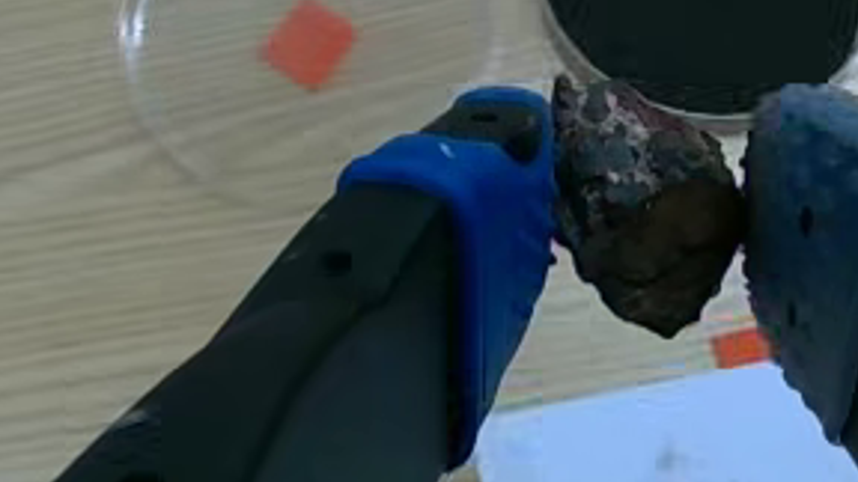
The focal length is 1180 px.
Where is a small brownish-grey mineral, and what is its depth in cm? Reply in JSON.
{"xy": [650, 218], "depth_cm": 13.8}
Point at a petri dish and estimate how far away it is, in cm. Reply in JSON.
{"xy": [308, 28], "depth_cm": 29.9}
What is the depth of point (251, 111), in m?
0.290
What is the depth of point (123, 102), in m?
0.289
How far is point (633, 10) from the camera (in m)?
0.302
